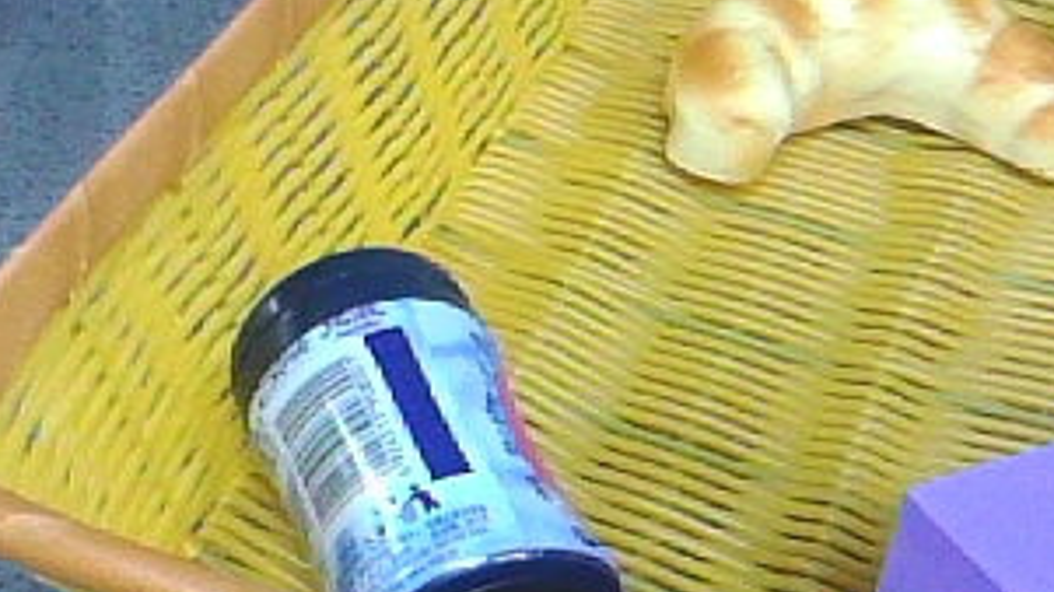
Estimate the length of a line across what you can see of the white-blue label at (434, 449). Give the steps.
Real size ≈ 3.8 cm
Endpoints: (299, 513), (511, 414)
Size in the image = sqrt((511 - 299)^2 + (513 - 414)^2) = 234 px
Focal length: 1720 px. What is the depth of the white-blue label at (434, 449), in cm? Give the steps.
Depth = focal length * real size / size in the image = 1720 * 3.8 / 234 = 27.9 cm
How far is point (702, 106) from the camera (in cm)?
41.6
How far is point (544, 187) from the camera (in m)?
0.419
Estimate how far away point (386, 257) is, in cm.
30.5
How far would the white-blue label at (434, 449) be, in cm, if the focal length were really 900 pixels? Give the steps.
Depth = focal length * real size / size in the image = 900 * 3.8 / 234 = 14.6 cm
